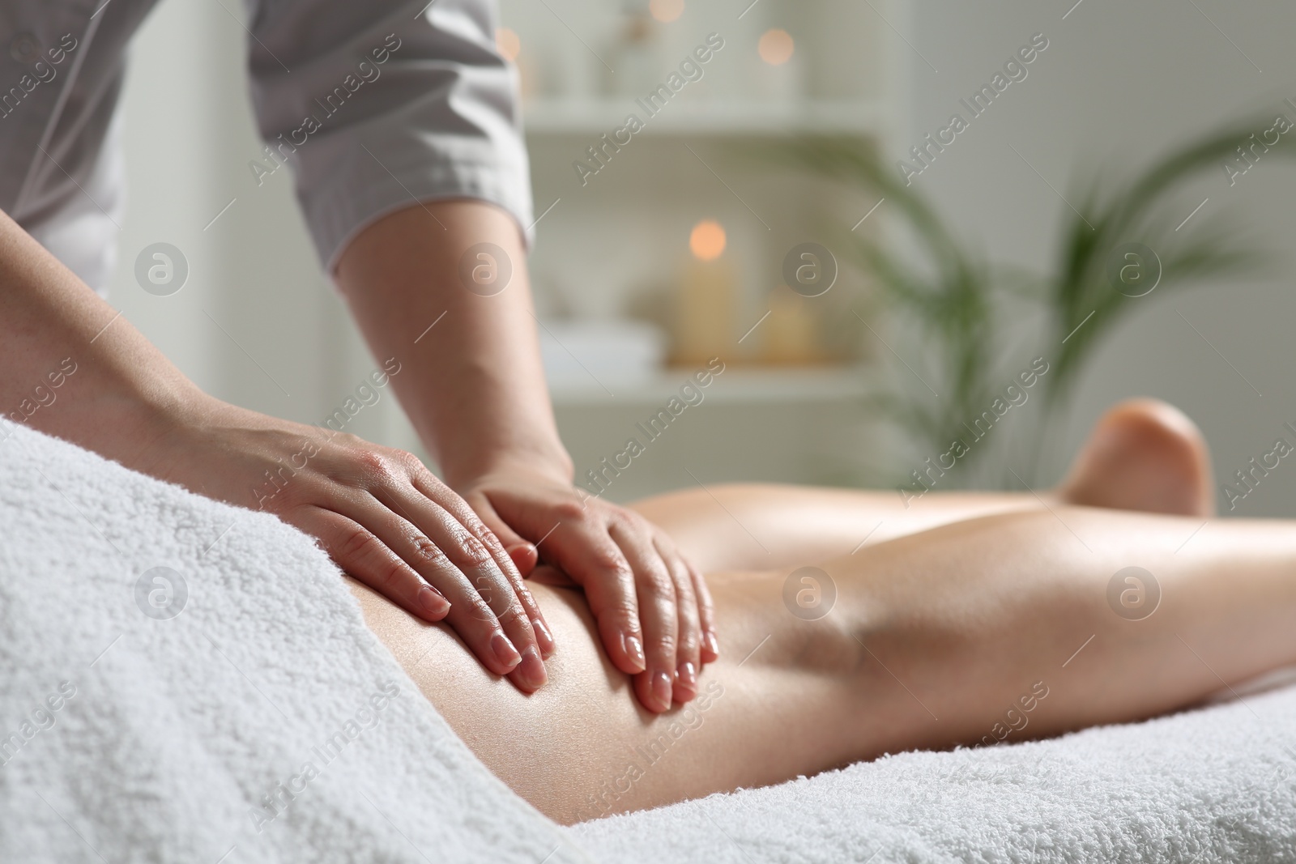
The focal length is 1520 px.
dist the lit candle @ (705, 298) to the surface at (38, 295): 108 centimeters
which farther the lit candle @ (705, 298) vs the surface at (539, 714): the lit candle @ (705, 298)
farther item, the surface at (1270, 640) vs the surface at (38, 295): the surface at (1270, 640)
d(the surface at (539, 714), the surface at (998, 234)): 123 centimeters
depth reading for the surface at (998, 234): 167 centimeters
